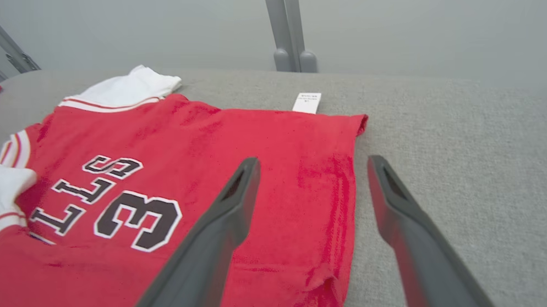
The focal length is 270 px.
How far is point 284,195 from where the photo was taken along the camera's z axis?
232 millimetres

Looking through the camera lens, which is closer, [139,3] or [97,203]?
[97,203]

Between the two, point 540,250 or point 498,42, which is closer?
point 540,250

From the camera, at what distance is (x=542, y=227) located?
7.04 inches

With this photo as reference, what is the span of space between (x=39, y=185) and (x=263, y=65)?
551mm

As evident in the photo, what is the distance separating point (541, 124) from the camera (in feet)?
0.782

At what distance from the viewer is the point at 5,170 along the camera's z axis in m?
0.293

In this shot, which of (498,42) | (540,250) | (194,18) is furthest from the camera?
(194,18)

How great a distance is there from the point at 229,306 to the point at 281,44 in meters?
0.606

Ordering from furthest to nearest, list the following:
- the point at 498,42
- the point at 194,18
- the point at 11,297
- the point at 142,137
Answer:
the point at 194,18, the point at 498,42, the point at 142,137, the point at 11,297

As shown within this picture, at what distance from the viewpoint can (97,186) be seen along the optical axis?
286 mm

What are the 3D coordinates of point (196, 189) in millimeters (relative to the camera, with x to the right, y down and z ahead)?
(-69, 33, 255)

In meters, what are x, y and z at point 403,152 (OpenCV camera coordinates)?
(0.123, 0.000, 0.244)

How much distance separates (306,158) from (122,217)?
0.172 metres

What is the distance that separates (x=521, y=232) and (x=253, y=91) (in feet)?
1.015

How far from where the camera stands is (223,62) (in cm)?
76.9

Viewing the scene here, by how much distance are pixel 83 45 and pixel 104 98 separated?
0.684 meters

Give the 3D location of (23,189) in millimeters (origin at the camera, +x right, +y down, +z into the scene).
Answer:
(-239, 34, 279)

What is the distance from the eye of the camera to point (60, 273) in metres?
0.231

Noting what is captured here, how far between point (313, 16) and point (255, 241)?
1.719ft

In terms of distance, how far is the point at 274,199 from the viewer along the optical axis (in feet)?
0.763

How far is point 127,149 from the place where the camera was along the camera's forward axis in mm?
312

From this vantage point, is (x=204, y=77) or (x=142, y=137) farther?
(x=204, y=77)
